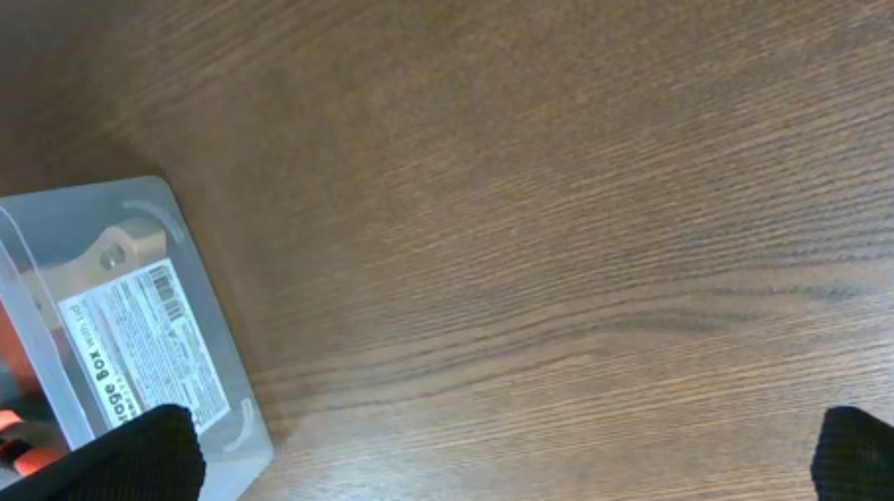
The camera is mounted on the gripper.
Seen from the camera, the container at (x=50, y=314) lies at a depth of 0.242 m.
The TCP must translate sideways to align with the container, by 0.174 m left.
